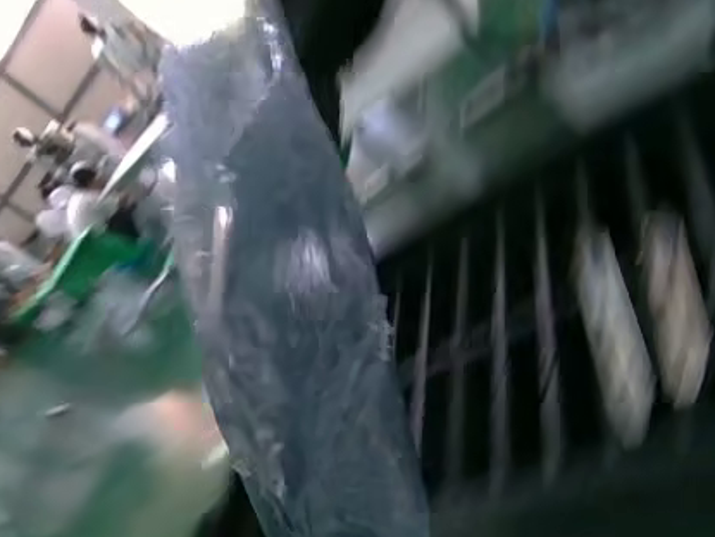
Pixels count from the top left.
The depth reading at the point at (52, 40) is 244.6 in.
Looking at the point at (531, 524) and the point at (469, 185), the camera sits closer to the point at (531, 524).
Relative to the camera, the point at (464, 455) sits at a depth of 19.5 in.
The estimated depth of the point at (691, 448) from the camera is 14.5 in.
